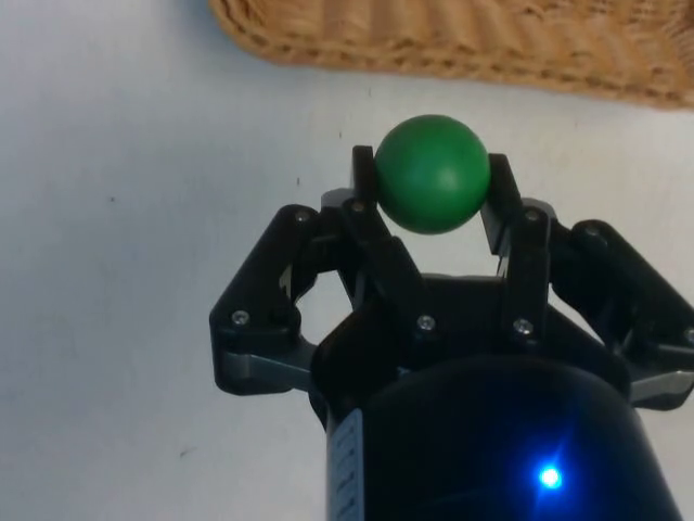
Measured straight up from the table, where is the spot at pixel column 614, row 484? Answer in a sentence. The spot at pixel column 614, row 484 is 32.6 cm above the table.
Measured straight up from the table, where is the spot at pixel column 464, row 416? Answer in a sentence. Relative to the table, the height of the spot at pixel column 464, row 416 is 31.2 cm.
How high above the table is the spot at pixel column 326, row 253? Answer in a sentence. The spot at pixel column 326, row 253 is 23.2 cm above the table.
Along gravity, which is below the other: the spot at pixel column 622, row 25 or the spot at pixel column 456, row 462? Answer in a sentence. The one that's lower is the spot at pixel column 622, row 25.
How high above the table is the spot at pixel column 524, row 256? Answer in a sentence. The spot at pixel column 524, row 256 is 26.1 cm above the table.
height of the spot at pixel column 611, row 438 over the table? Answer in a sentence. Measured up from the table, the spot at pixel column 611, row 438 is at 31.8 cm.
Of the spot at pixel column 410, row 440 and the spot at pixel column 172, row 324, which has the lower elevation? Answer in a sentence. Of the spot at pixel column 410, row 440 and the spot at pixel column 172, row 324, the spot at pixel column 172, row 324 is lower.
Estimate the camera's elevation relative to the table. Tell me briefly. The camera is 39.2 cm above the table.
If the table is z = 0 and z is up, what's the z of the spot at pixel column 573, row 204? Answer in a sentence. Relative to the table, the height of the spot at pixel column 573, row 204 is 0.0 cm.
